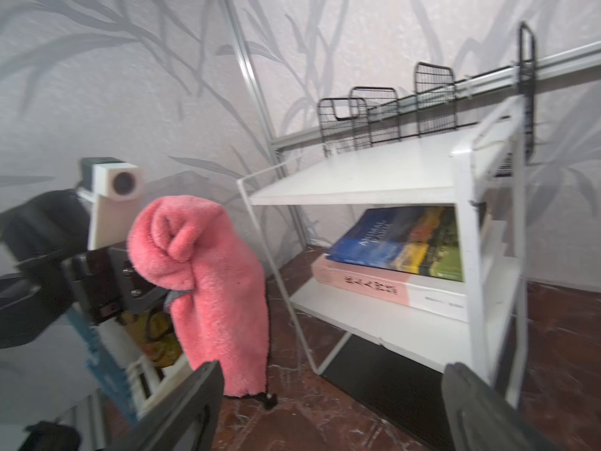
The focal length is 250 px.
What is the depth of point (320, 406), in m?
0.437
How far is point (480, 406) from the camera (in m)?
0.070
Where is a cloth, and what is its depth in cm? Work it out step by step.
Location: (190, 254)
Edges: (159, 199), (266, 385)
Span in pixels = sqrt((266 - 159)^2 + (385 - 199)^2) = 215 px
Actual span ≈ 20.3 cm
Depth = focal length * actual span / span in pixels = 250 * 20.3 / 215 = 23.6 cm
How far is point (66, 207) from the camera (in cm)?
27.5
